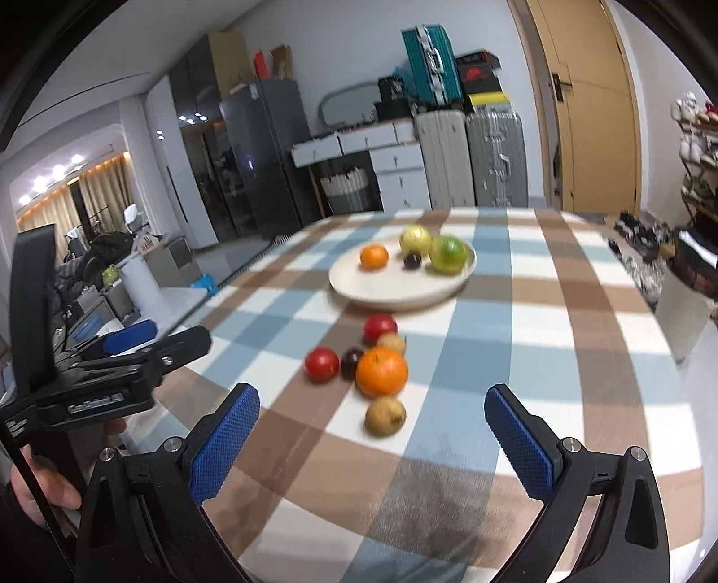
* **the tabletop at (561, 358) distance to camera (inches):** 8
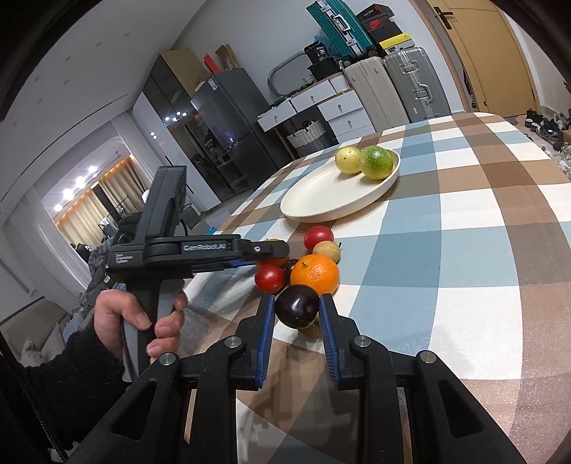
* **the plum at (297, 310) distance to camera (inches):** 5
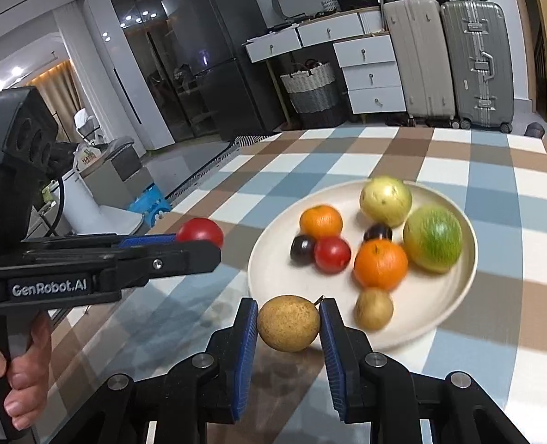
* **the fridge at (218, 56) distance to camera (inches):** 73
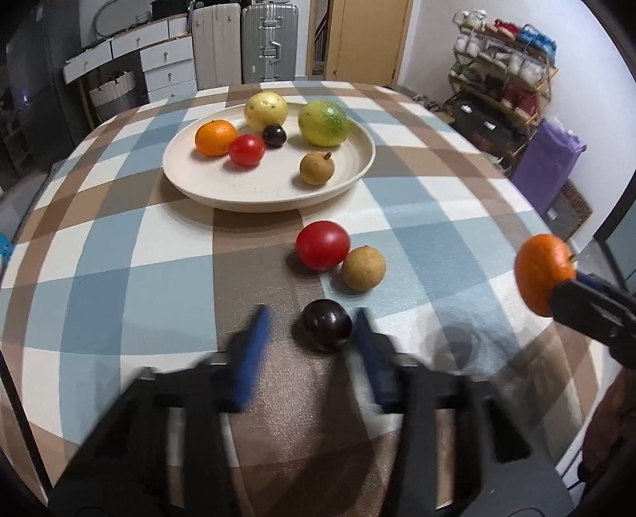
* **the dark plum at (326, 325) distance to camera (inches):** 4
